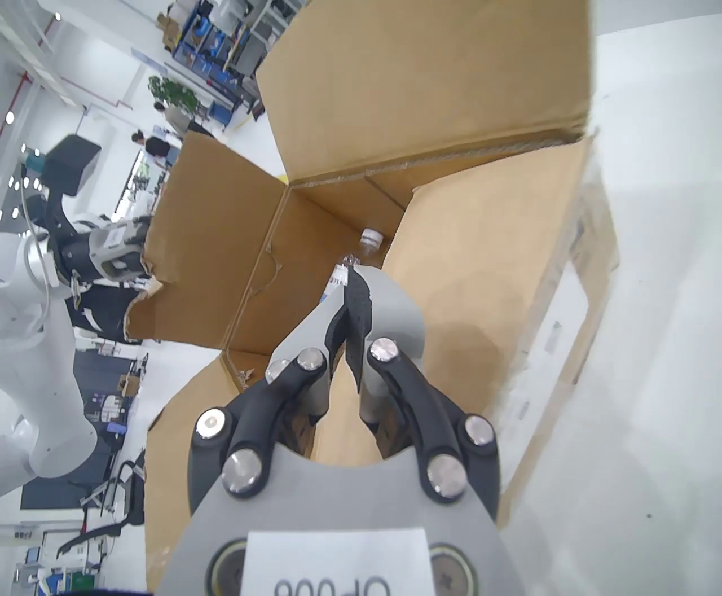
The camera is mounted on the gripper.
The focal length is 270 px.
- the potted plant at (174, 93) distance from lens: 5267 mm.
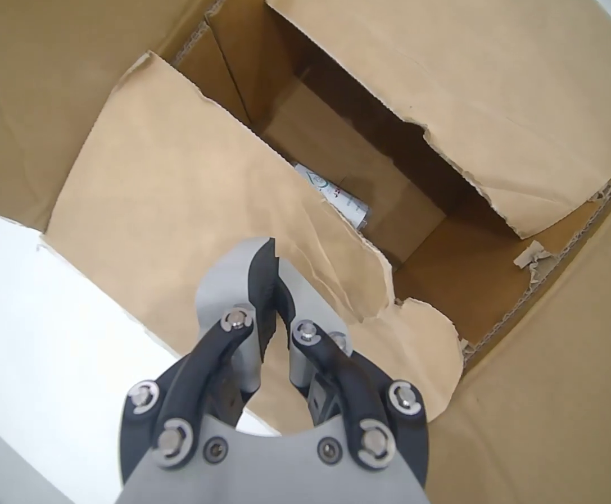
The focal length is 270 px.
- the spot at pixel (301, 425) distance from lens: 148 mm.
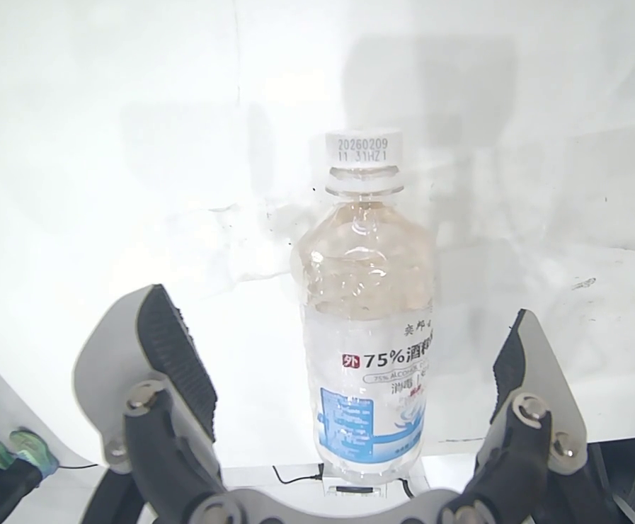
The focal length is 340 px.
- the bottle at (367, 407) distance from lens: 148 mm.
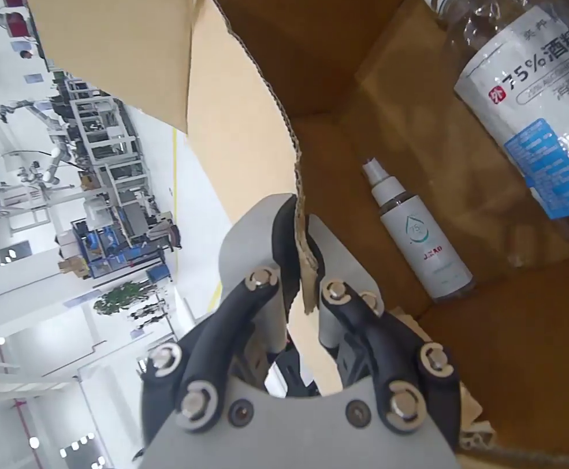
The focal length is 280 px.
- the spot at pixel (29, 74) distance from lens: 4490 mm.
